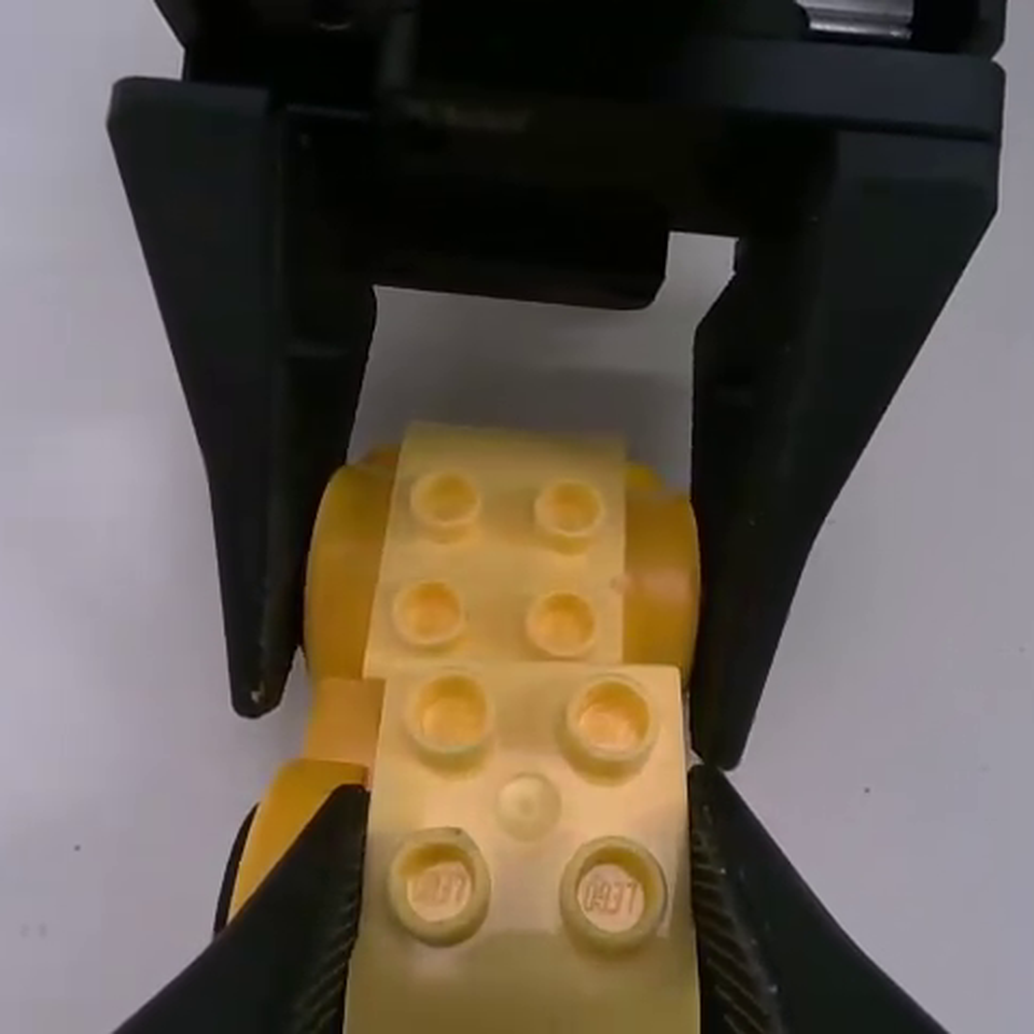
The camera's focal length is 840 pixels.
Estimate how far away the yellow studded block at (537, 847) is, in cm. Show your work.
Real size ≈ 3.1 cm
Opposite edges: (367, 847), (686, 847)
Size in pixels = 686 - 367 = 319 px
Depth = focal length × real size / size in pixels = 840 × 3.1 / 319 = 8.2 cm
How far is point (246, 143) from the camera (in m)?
0.09
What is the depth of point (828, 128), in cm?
9.0
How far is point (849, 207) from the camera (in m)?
0.09
